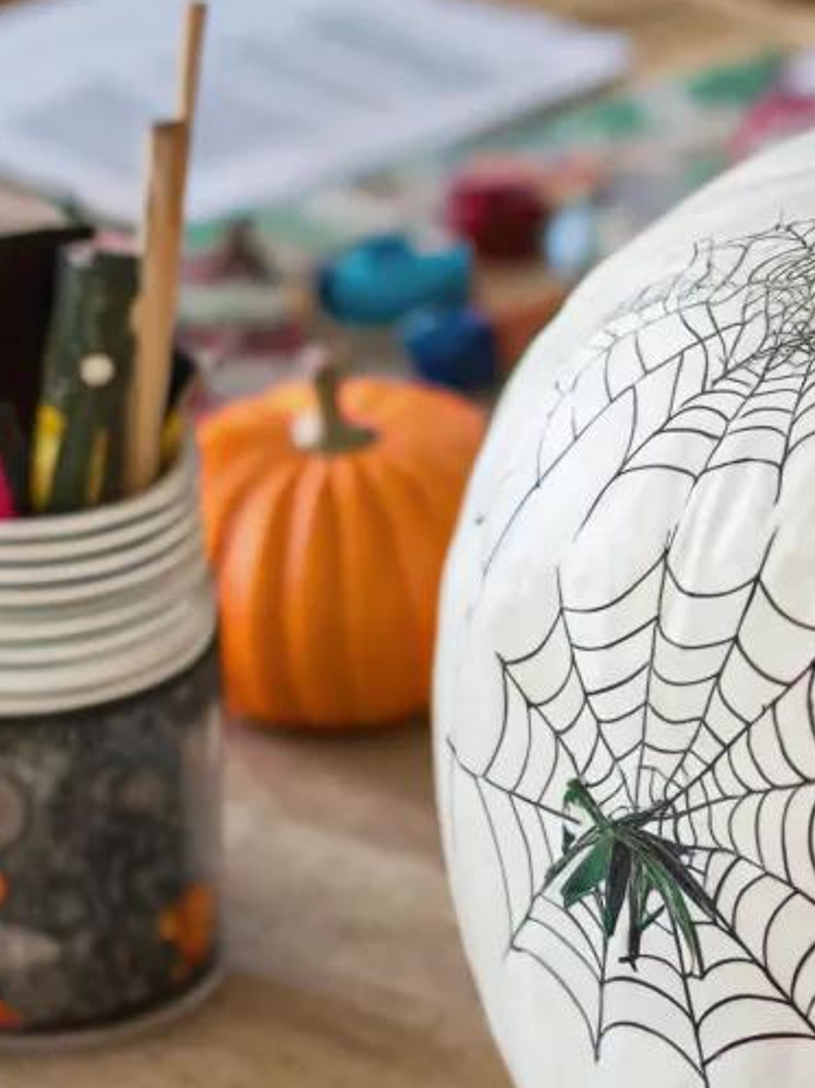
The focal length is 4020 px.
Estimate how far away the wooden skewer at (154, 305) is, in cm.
99.8
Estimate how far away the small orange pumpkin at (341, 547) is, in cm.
118.1
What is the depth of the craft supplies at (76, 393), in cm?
98.5
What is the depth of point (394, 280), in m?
1.410
